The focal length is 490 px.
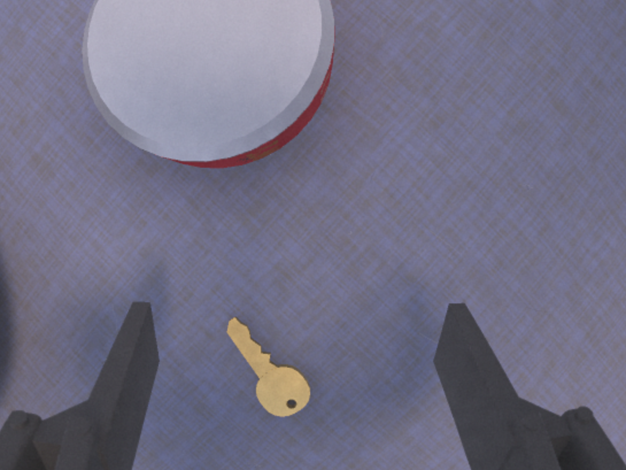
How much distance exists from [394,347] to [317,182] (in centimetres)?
6.8

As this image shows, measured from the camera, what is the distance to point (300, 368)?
182 mm

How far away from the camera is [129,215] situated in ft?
0.59

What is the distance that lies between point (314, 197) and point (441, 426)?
0.340 feet

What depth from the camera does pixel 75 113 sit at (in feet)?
0.58

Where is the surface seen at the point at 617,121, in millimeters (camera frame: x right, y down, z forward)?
(128, -45, 175)

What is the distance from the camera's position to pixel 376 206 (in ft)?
0.58

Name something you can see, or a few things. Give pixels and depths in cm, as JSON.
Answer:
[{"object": "key", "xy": [270, 374], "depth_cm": 17.8}, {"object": "can", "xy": [210, 49], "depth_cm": 14.1}]

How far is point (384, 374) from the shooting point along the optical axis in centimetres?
18.1

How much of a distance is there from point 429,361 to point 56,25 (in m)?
0.20

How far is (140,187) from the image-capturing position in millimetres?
179

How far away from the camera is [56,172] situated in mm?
179

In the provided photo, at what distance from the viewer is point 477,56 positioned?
175mm

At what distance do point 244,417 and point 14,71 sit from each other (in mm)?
175

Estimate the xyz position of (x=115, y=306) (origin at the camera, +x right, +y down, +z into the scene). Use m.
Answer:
(-0.077, 0.029, 0.181)
